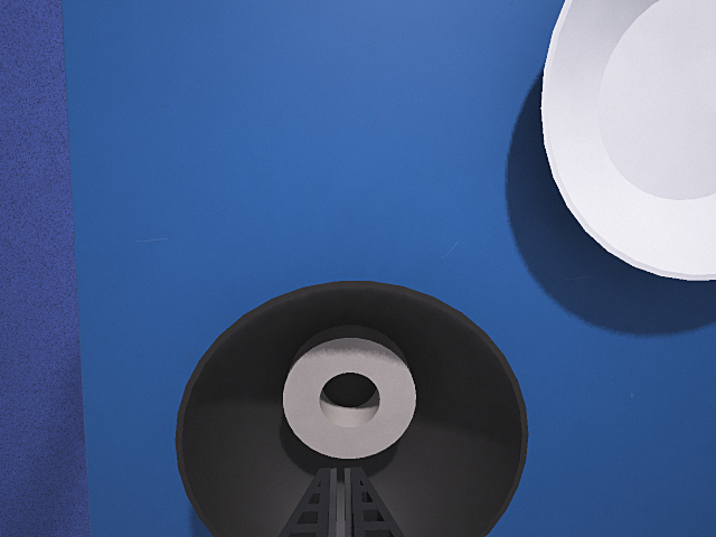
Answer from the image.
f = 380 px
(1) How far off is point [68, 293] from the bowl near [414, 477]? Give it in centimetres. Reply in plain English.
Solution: 124.7 cm
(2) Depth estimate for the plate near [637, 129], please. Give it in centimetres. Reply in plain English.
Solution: Close to 19.7 cm.
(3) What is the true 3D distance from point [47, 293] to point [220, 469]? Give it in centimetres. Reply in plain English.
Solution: I'd say 123.2 cm.
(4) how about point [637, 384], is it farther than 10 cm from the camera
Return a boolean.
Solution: true
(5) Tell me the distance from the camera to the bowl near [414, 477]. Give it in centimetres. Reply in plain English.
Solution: 22.5 cm from the camera.
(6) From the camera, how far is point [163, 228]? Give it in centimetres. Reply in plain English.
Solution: Maybe 20.5 cm.
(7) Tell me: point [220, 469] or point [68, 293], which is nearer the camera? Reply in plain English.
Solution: Pretty sure it's point [220, 469].
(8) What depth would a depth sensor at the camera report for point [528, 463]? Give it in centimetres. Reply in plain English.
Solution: Roughly 24.1 cm from the viewpoint.
